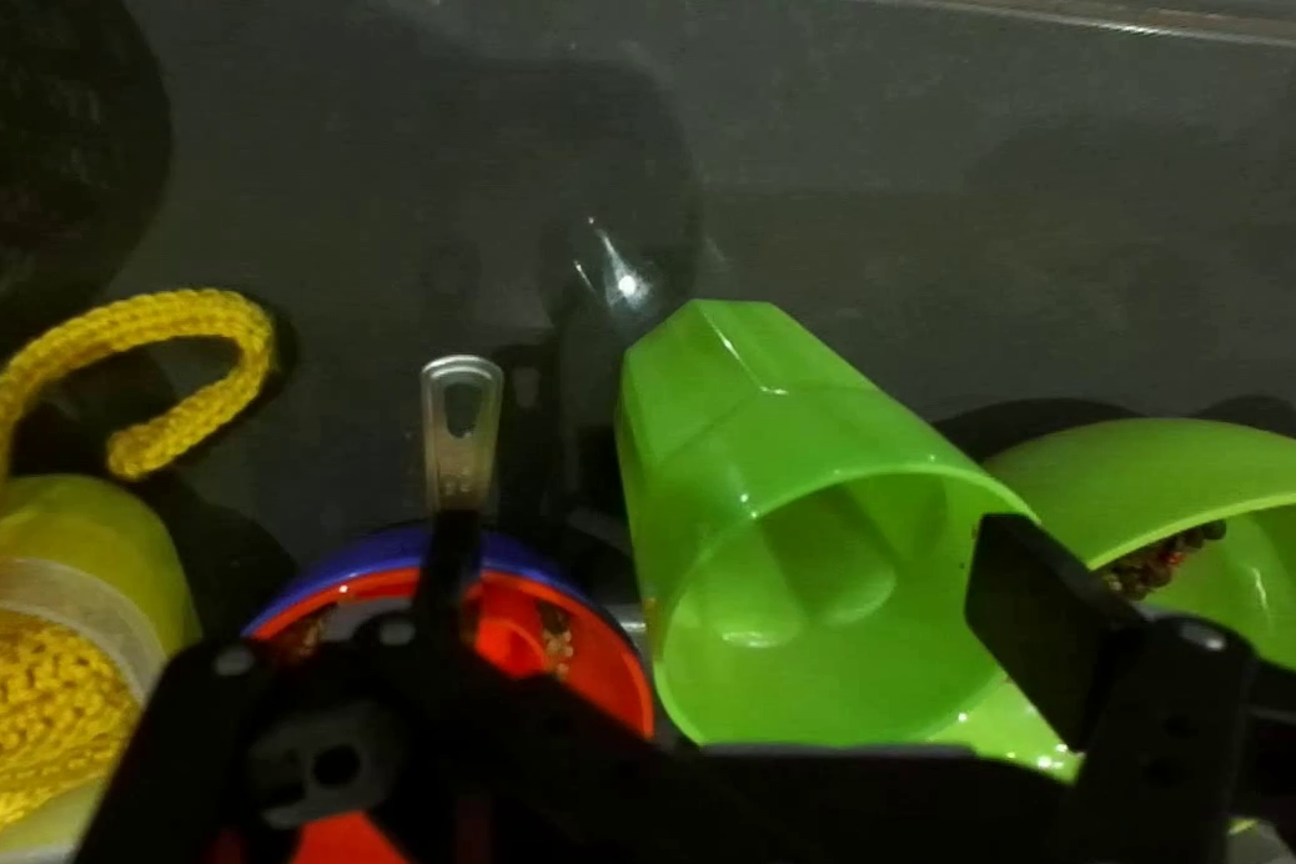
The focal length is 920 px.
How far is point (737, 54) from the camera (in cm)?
23.9
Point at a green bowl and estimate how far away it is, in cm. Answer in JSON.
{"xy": [1123, 482], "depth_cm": 23.1}
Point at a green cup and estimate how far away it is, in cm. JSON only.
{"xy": [812, 551], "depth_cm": 26.0}
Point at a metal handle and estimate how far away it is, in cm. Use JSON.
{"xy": [462, 376], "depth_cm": 22.6}
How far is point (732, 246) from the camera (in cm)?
26.6
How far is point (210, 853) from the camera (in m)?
0.080
